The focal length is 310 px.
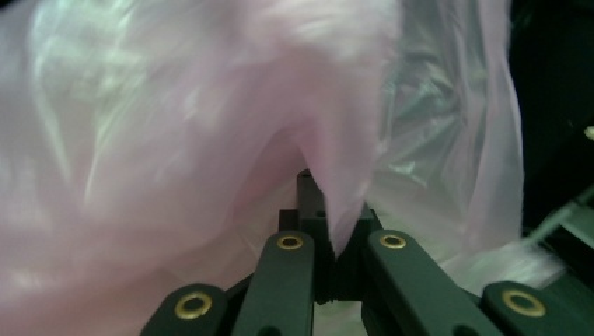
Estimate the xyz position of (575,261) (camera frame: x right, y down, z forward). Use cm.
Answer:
(150.6, 50.3, 163.7)

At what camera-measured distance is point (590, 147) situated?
4.239 ft

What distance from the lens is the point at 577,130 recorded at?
1239 millimetres

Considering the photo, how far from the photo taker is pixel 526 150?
142.9 centimetres

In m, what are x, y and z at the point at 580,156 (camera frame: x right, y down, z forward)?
(1.246, -0.052, 1.326)

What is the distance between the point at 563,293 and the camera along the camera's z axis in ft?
4.893

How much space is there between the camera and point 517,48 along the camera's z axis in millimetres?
1598

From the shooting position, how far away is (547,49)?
1433 millimetres

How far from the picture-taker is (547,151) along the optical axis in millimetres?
1332

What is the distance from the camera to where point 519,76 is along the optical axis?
1567 millimetres

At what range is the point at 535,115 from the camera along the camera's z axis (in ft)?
4.669
